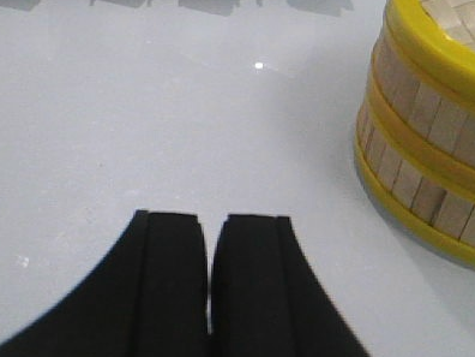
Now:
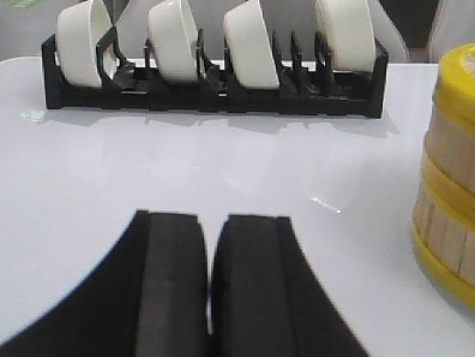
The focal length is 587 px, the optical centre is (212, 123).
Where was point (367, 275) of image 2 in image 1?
[309, 188]
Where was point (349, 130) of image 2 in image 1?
[303, 6]
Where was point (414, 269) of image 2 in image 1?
[353, 179]
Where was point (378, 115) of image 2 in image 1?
out of view
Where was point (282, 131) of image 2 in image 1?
[234, 11]
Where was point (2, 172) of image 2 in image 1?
out of view
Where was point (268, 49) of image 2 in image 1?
out of view
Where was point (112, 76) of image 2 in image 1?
out of view
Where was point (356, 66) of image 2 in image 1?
out of view
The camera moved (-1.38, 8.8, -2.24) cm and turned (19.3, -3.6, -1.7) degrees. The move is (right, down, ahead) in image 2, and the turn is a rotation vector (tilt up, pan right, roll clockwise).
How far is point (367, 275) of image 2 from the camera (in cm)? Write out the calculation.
In image 1: (309, 188)
Lens distortion: small
With the camera's turn undone = (309, 188) rotated by (-19.3, 3.6, 1.7) degrees = (354, 411)
Parallax in y = 411 - 275 = 136 px
Pixels from centre = 411 - 123 = 288 px
Depth = (focal length * move down - pixels from centre * move ahead) / parallax = (587 * 8.8 - 288 * (-2.24)) / 136 = (5165.6 - (-645.12)) / 136 = 5810.72 / 136 = 42.7 cm
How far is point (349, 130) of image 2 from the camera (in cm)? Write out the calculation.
In image 1: (303, 6)
Lens distortion: small
With the camera's turn undone = (303, 6) rotated by (-19.3, 3.6, 1.7) degrees = (341, 209)
Parallax in y = 209 - 130 = 79 px
Pixels from centre = 209 - 123 = 86 px
Depth = (focal length * move down - pixels from centre * move ahead) / parallax = (587 * 8.8 - 86 * (-2.24)) / 79 = (5165.6 - (-192.64)) / 79 = 5358.24 / 79 = 67.8 cm
